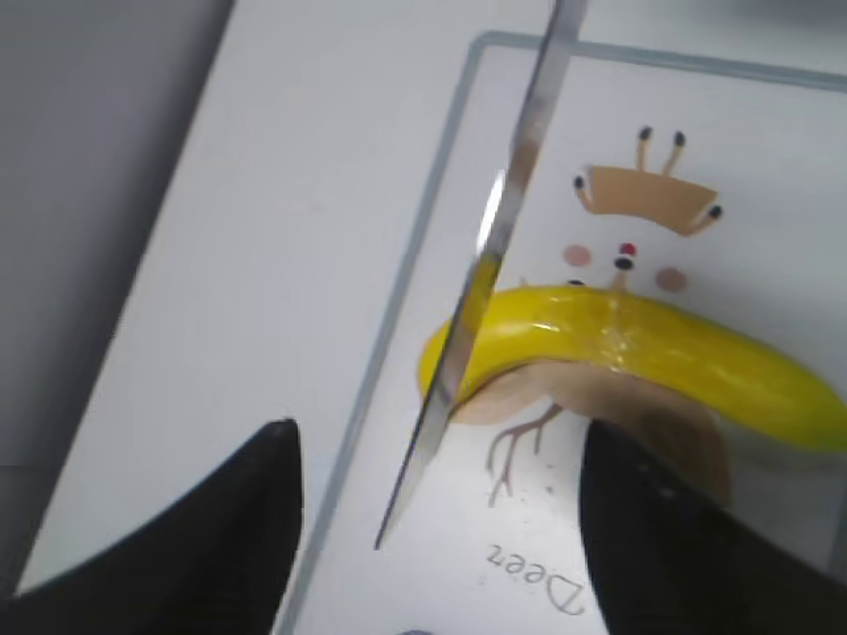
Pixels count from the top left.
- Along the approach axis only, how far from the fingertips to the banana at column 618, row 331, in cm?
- roughly 17.3cm
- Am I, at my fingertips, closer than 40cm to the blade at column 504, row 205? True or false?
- true
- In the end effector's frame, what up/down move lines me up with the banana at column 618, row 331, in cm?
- 4.6cm down
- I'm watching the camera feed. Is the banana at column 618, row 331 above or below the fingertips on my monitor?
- above
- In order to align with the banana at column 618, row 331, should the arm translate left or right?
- right
